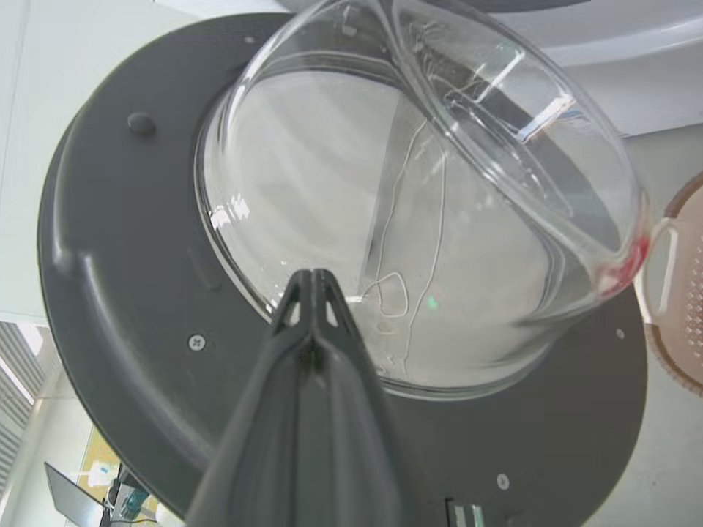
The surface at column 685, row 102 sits 471 mm from the camera.
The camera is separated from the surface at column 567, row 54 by 415 mm.
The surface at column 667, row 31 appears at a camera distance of 353 mm.
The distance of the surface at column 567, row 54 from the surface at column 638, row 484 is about 575 mm.
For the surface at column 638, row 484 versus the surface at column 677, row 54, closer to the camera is the surface at column 677, row 54.
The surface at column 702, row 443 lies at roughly 481 mm from the camera.
